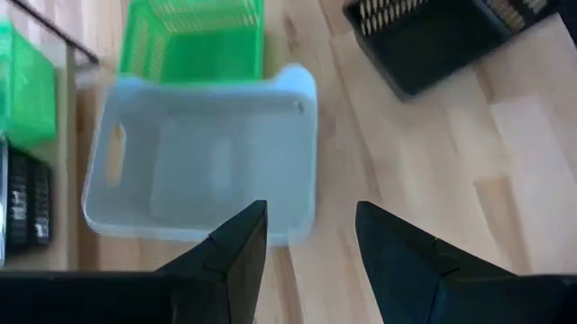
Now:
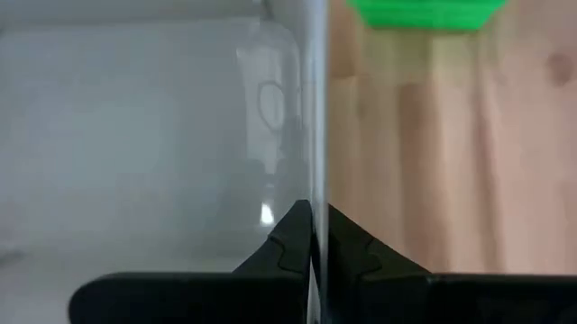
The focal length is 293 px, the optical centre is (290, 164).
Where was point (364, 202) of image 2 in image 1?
hidden
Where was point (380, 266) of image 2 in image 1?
on the gripper
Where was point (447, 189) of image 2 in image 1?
hidden
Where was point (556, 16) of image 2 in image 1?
[315, 75]
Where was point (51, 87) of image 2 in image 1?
out of view
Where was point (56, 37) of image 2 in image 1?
out of view
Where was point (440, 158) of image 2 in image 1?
hidden
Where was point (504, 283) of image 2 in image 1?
on the gripper
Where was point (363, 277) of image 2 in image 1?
on the gripper
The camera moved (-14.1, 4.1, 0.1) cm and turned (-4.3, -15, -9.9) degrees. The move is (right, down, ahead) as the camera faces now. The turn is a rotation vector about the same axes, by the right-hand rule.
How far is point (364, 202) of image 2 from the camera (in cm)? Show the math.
Same point in image 1: hidden, so can't triangulate
Estimated depth: about 32.5 cm
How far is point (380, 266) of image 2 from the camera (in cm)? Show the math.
Same point in image 1: it moves with the camera, so can't triangulate
Estimated depth: about 6.0 cm
